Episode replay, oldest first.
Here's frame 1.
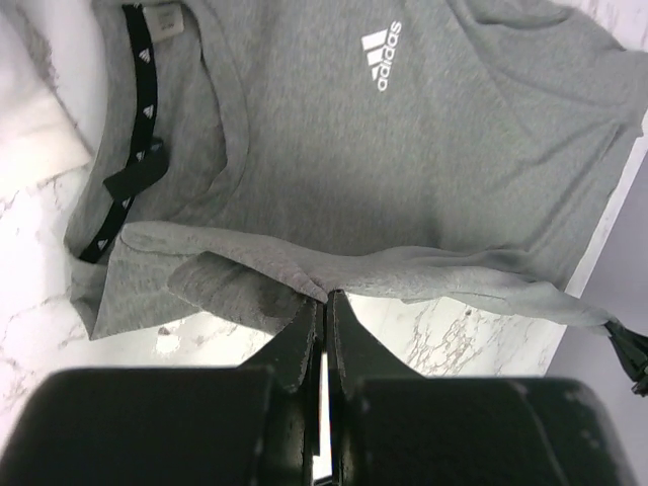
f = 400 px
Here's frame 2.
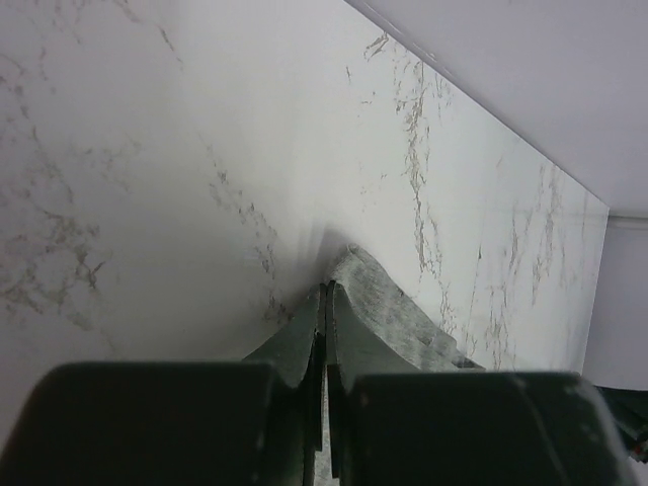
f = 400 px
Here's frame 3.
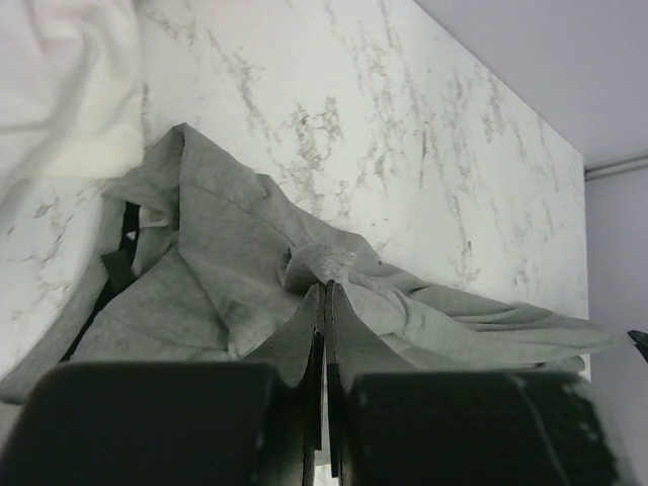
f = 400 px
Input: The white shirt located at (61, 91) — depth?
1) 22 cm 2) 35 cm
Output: 1) 22 cm
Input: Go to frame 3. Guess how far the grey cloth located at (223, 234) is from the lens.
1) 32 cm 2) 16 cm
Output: 1) 32 cm
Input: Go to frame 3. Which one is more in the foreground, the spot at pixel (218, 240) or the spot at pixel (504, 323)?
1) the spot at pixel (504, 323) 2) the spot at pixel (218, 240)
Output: 2) the spot at pixel (218, 240)
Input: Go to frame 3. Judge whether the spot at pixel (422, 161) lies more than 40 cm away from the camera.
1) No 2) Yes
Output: 2) Yes
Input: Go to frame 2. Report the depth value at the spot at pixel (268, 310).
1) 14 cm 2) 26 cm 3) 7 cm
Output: 1) 14 cm
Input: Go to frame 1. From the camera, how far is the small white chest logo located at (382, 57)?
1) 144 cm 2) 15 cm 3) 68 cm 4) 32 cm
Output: 4) 32 cm
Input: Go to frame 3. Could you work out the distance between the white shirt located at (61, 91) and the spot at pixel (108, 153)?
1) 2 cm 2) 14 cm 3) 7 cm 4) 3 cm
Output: 3) 7 cm
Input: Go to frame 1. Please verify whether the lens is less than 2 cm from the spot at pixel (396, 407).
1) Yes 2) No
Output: 2) No
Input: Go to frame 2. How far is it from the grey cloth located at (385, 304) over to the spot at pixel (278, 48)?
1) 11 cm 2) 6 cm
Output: 1) 11 cm
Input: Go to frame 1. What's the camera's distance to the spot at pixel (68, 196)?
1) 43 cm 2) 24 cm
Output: 2) 24 cm
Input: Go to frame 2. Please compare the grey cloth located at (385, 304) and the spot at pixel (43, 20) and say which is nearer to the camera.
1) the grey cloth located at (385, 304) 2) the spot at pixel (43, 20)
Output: 2) the spot at pixel (43, 20)
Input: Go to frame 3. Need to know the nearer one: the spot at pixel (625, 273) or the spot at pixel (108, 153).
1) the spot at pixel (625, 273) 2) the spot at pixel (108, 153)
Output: 2) the spot at pixel (108, 153)
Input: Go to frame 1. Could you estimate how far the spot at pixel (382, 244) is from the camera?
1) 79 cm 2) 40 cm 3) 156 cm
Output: 2) 40 cm
